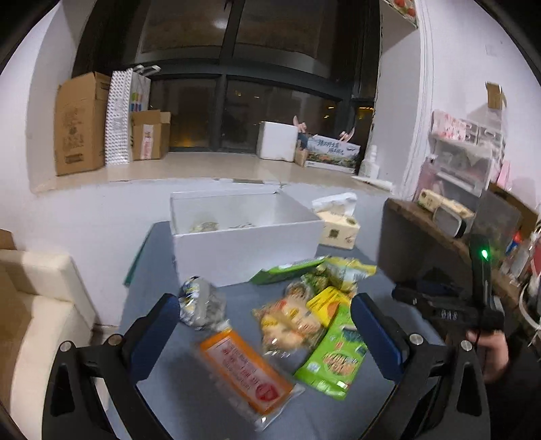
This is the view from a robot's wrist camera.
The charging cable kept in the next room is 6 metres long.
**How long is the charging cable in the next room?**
6 metres

**How far is the green pack at (333, 358) from me, looking through this camera (mm)? Reply in plain English.**
Roughly 239 millimeters from the viewpoint.

**What is the distance between the camera and the orange pack at (245, 364) (mm)? Reply in plain English.**
Roughly 223 millimeters from the viewpoint.

**Is it the spot at pixel (201, 223) or the blue table at (210, 389) that's farther from the camera? Reply in plain English.**
That would be the spot at pixel (201, 223).

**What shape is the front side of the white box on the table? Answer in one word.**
Rectangular

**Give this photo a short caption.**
Gripper above a table of packs

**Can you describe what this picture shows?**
A black gripper reaches over a table holding a pile of colourful packs and an open white box, in a room with cardboard boxes by a large window.

